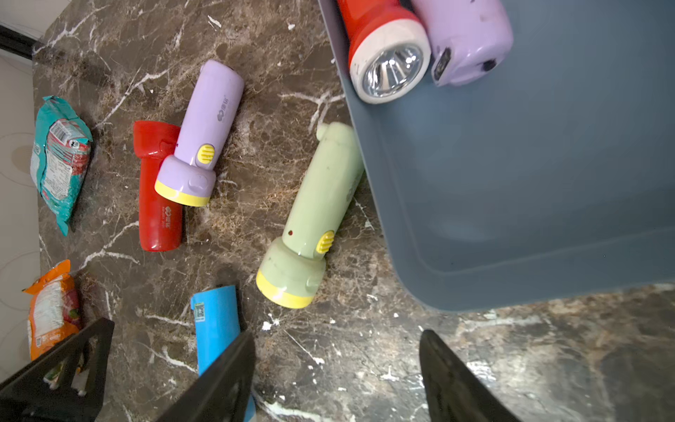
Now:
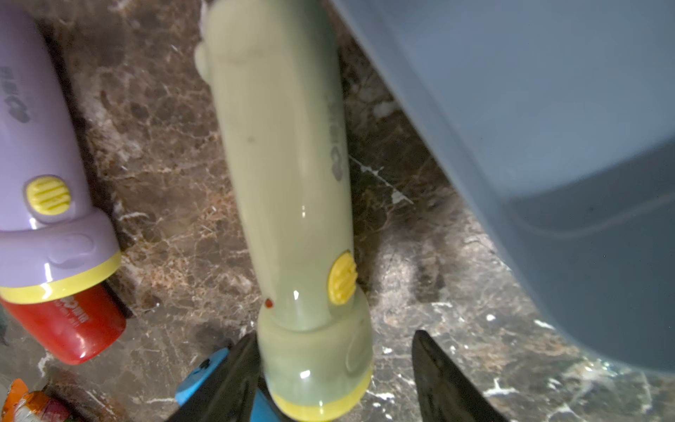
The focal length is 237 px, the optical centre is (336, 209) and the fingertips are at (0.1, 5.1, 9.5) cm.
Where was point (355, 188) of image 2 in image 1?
[350, 212]
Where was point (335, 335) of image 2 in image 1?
[310, 264]
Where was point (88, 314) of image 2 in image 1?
[171, 224]
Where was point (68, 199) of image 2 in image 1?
[211, 159]
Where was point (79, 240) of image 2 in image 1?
[204, 179]
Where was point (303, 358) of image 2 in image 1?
[292, 268]
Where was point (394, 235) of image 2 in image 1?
[360, 244]
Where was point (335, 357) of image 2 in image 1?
[305, 273]
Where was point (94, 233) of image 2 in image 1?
[210, 180]
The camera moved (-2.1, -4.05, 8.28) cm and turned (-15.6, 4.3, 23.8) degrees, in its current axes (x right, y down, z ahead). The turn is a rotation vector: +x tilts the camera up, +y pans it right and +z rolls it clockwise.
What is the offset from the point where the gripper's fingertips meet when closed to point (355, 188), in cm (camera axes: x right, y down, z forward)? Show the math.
Same point in image 1: (350, 212)
Lens distortion: small
Without the rotation = (350, 212) rotated by (15.6, -4.3, -23.8) degrees = (319, 145)
Parallax in y = 145 − 188 = -43 px
Pixels from centre = 145 − 209 = -64 px
Depth = (focal length × move down − pixels from centre × move ahead) / parallax = (237 × (-4.05) − (-64) × 8.28) / (-43) = (-959.85 − (-529.92)) / (-43) = -429.93 / (-43) = 10.0 cm
Right of the camera = (x − centre x) × depth / focal length = (355 − 336) × 10.0 / 237 = 0.8 cm
Down from the camera = (y − centre y) × depth / focal length = (188 − 209) × 10.0 / 237 = -0.9 cm
From the fingertips = (right, down, depth) − fingertips = (0.8, -0.9, 10.0) − (0.1, 5.1, 9.5) = (0.7, -6.0, 0.5) cm
Between the fingers? no
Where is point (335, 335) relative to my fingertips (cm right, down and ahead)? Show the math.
Same point in image 1: (310, 264)
Lens distortion: small
Without the rotation = (310, 264) rotated by (15.6, -4.3, -23.8) degrees = (304, 210)
Parallax in y = 210 − 335 = -125 px
Pixels from centre = 210 − 209 = 1 px
Depth = (focal length × move down − pixels from centre × move ahead) / parallax = (237 × (-4.05) − 1 × 8.28) / (-125) = (-959.85 − 8.28) / (-125) = -968.13 / (-125) = 7.7 cm
Right of the camera ≈ 0.0 cm
Down from the camera ≈ 3.8 cm
From the fingertips = (right, down, depth) − fingertips = (0.0, 3.8, 7.7) − (0.1, 5.1, 9.5) = (-0.1, -1.3, -1.8) cm
Between the fingers? no
